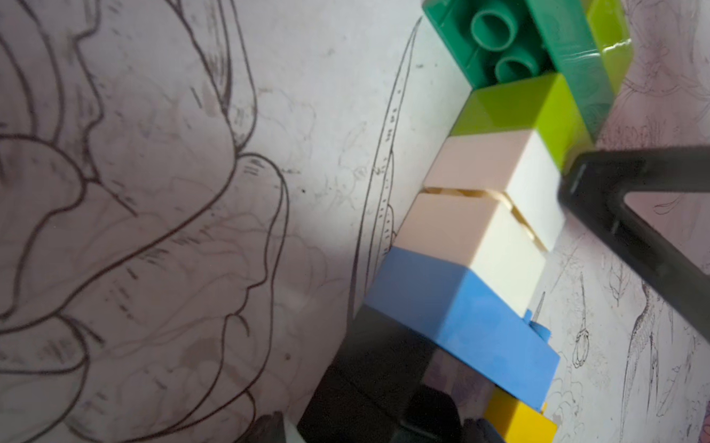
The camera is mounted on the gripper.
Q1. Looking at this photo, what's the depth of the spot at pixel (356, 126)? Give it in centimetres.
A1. roughly 10cm

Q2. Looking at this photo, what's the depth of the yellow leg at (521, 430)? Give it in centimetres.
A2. roughly 10cm

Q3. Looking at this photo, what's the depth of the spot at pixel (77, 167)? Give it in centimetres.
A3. roughly 7cm

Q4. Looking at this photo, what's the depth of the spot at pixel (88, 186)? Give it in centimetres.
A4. roughly 7cm

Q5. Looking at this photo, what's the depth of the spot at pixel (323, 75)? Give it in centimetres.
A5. roughly 10cm

